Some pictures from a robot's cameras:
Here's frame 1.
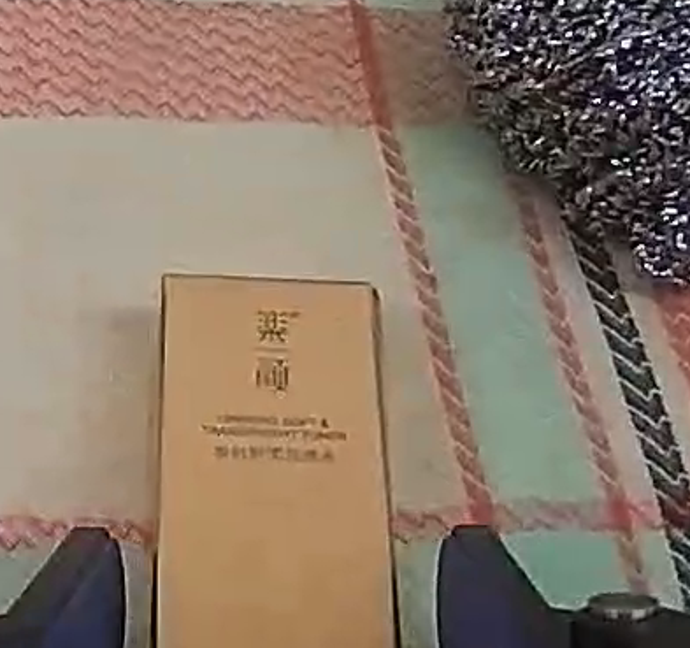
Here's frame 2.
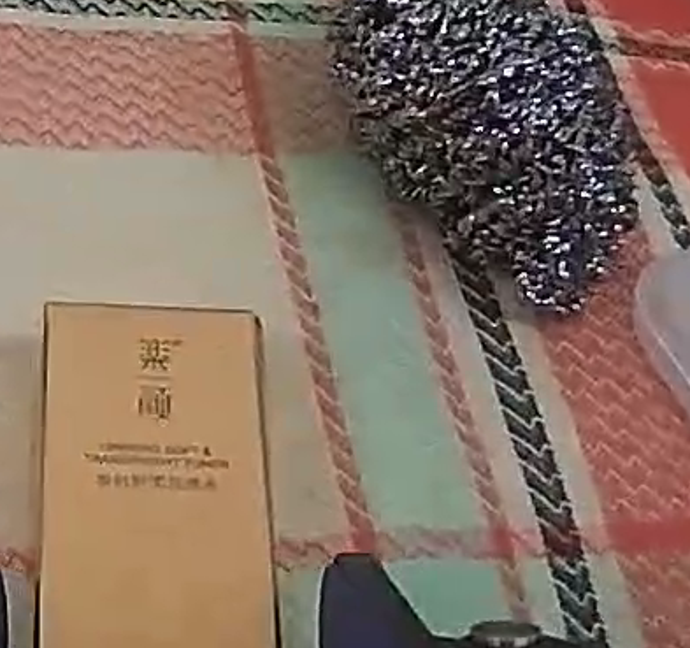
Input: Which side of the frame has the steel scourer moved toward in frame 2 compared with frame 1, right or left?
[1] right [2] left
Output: 2
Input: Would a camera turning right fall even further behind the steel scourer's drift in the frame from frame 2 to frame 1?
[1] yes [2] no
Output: 2
